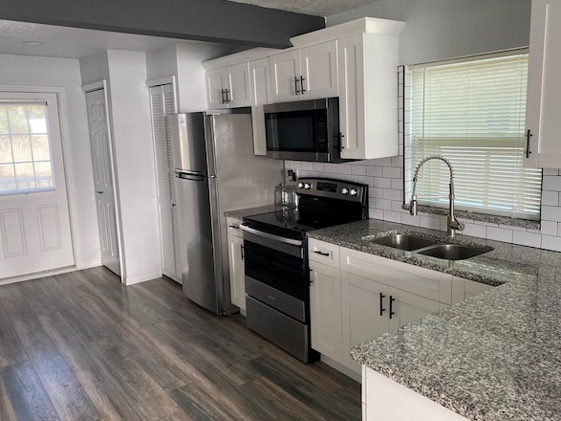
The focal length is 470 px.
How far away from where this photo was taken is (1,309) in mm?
4376

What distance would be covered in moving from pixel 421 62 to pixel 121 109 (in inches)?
120

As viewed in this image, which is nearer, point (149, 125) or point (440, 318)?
point (440, 318)

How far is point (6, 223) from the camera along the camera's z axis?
16.5 feet

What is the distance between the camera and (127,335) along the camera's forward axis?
374cm

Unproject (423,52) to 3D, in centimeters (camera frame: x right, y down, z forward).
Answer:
(89, -98, 290)

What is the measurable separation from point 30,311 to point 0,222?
1250mm

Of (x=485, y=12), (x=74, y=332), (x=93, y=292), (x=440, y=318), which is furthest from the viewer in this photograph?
(x=93, y=292)

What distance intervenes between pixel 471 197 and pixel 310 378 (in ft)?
4.93

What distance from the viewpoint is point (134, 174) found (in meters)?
4.84

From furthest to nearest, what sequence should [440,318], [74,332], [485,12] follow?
[74,332] → [485,12] → [440,318]

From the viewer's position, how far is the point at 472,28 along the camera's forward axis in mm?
2620

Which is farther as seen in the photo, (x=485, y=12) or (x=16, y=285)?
(x=16, y=285)

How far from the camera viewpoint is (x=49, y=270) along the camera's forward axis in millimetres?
5363

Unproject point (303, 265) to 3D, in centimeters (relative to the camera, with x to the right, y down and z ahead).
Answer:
(15, 36, 306)

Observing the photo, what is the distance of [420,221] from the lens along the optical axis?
3.07m

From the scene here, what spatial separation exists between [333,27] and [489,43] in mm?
932

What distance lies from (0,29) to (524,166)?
3779 millimetres

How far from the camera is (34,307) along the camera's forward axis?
4.40 metres

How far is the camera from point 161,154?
483cm

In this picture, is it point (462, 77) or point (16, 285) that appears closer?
point (462, 77)

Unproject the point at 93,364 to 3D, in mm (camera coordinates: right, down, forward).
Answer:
(-1300, 1065, 3296)

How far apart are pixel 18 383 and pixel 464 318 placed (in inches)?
112
